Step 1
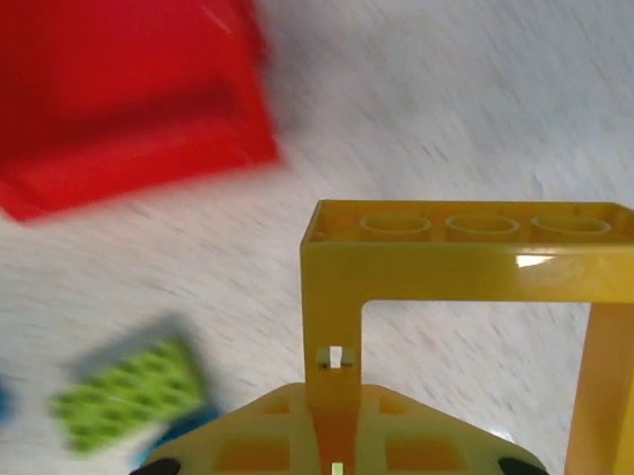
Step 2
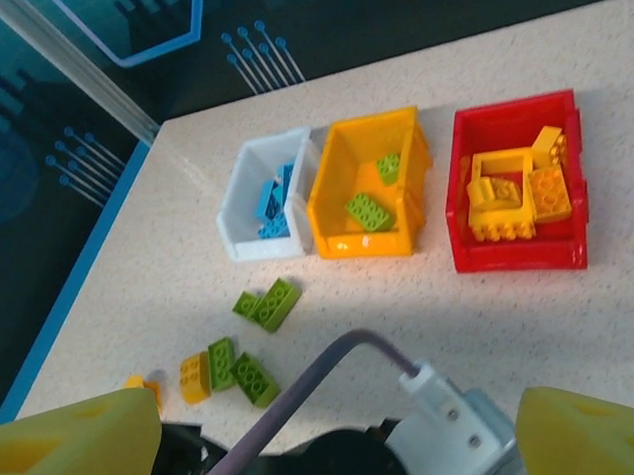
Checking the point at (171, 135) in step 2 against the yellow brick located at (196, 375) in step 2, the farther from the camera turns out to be the point at (171, 135) in step 2.
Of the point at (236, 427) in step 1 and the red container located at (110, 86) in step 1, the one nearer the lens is the point at (236, 427) in step 1.
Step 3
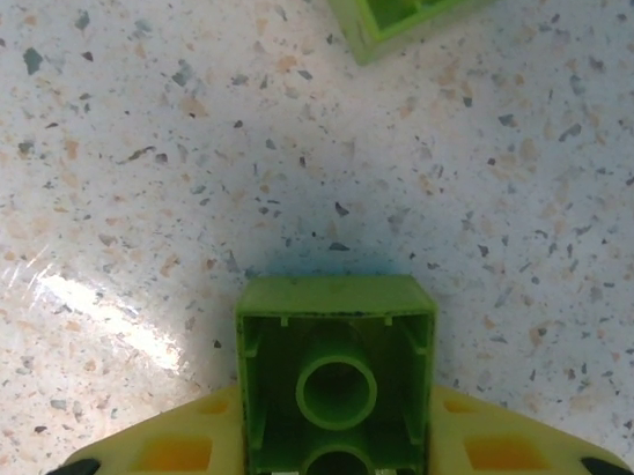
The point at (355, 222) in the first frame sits 3.9 inches from the camera.
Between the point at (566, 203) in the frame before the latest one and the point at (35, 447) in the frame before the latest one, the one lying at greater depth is the point at (566, 203) in the frame before the latest one.
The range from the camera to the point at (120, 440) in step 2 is 3.1 inches.
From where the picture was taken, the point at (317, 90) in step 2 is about 31.5 inches away.
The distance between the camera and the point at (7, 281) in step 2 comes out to 31.7 inches.
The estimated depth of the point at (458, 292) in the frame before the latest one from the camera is 18.8 inches.
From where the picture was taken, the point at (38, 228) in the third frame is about 3.5 inches away.
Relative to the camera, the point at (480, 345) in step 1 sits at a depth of 8.2 inches.
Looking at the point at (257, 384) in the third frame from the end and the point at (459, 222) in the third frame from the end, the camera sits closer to the point at (459, 222) in the third frame from the end.
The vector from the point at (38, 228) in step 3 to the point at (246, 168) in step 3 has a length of 1.7 inches.
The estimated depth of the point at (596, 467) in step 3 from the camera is 2.3 inches.
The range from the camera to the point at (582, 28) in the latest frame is 3.4 inches.
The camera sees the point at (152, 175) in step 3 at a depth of 3.5 inches.
